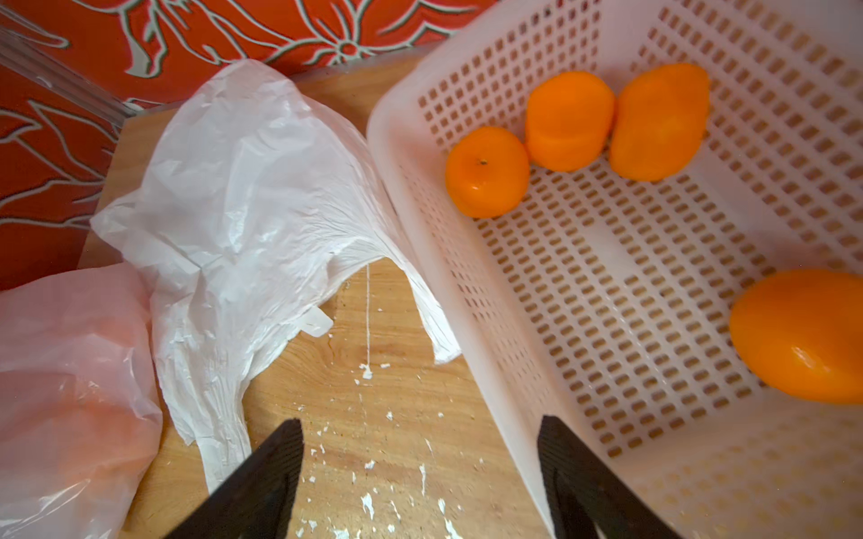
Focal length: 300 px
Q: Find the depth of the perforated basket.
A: 0.263 m
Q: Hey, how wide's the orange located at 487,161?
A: 0.073 m
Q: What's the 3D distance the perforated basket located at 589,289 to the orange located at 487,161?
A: 0.136 m
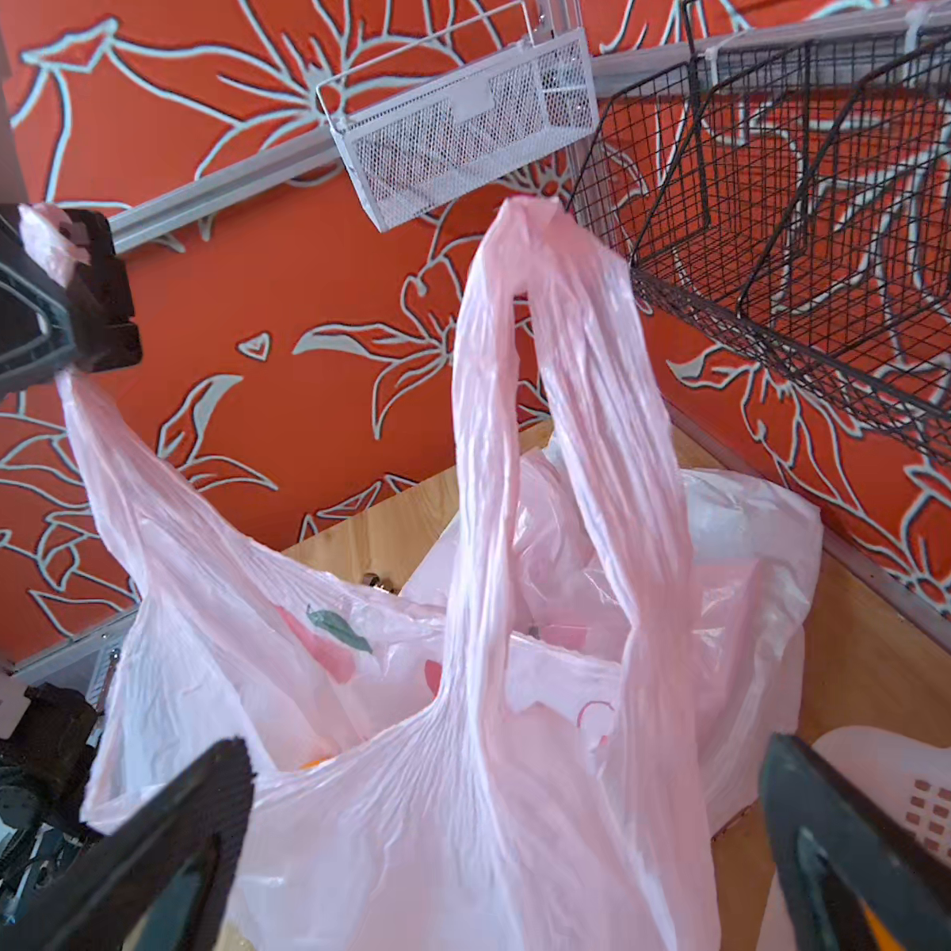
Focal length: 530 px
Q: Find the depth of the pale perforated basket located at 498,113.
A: 0.514 m
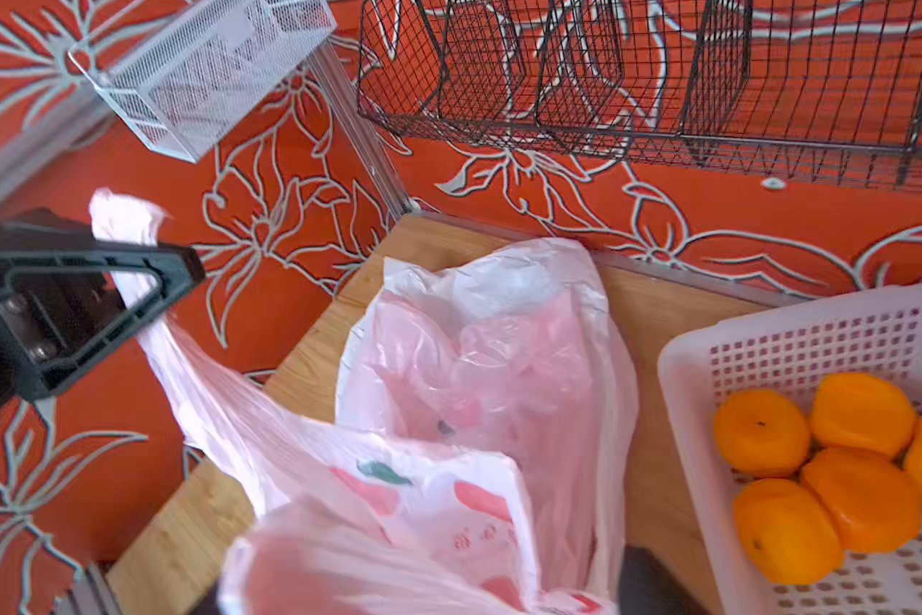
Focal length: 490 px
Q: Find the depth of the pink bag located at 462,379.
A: 0.608 m
